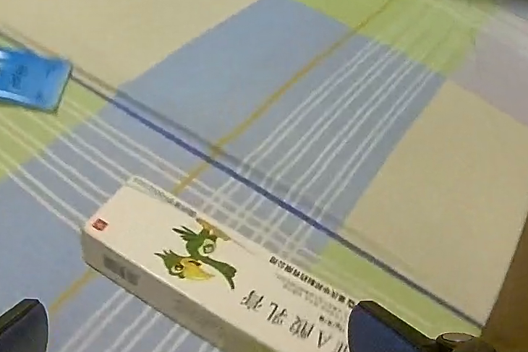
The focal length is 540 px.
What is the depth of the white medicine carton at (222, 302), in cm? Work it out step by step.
Actual span ≈ 4.4 cm
Opposite edges: (202, 339), (257, 243)
Span in the image = √((257 - 202)² + (339 - 243)²) = 111 px
Distance = focal length × actual span / span in the image = 540 × 4.4 / 111 = 21.4 cm
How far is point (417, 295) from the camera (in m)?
0.239
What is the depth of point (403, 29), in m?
0.386
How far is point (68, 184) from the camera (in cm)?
26.0
